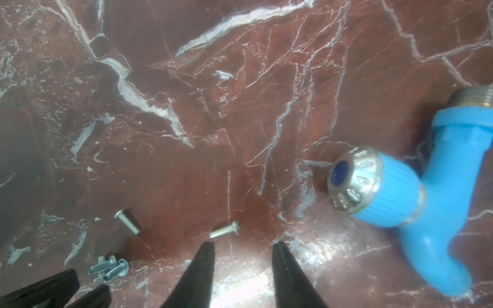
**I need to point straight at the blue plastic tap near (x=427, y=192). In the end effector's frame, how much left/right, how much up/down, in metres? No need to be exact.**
0.10 right and 0.03 up

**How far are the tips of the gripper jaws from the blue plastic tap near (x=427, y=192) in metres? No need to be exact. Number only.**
0.10

